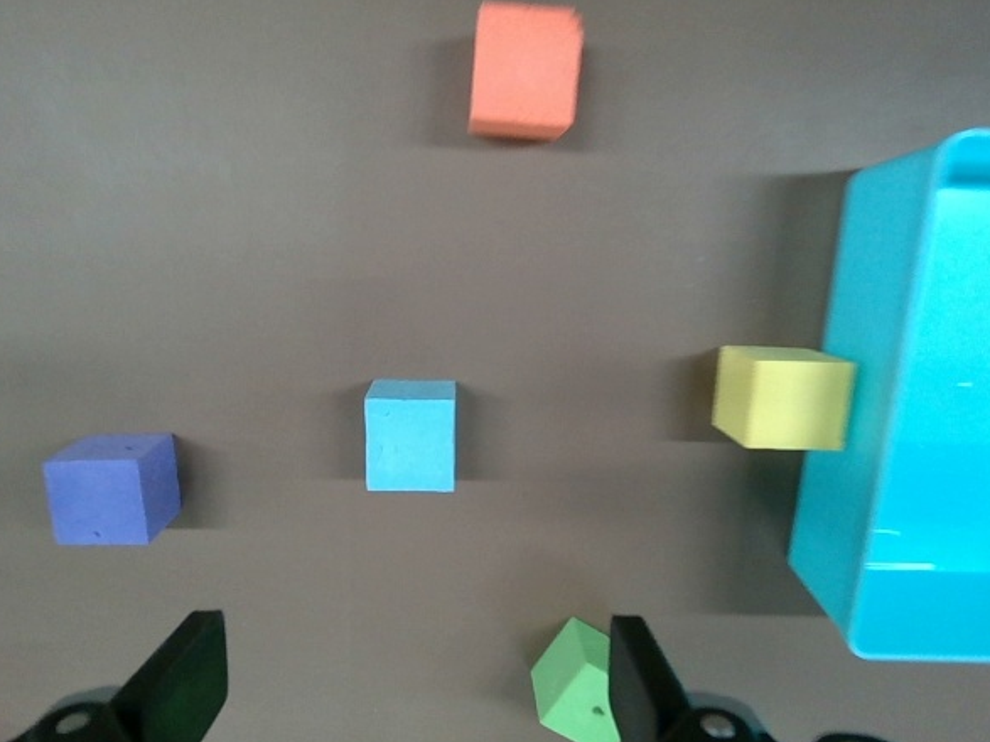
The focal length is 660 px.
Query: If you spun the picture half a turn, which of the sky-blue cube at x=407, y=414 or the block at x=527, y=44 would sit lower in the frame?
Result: the block
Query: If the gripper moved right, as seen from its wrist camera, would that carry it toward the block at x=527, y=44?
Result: yes
